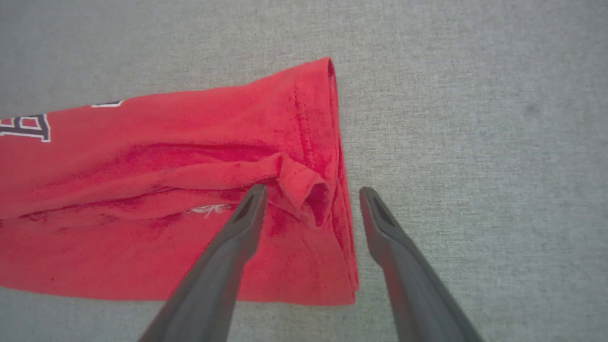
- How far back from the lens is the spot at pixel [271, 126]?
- Approx. 12.7 centimetres
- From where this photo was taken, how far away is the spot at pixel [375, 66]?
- Approx. 14.2 centimetres
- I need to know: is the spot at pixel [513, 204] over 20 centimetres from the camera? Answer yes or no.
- No
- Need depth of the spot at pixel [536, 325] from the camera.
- Approx. 10.7 centimetres
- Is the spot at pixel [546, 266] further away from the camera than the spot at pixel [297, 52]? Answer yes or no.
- No
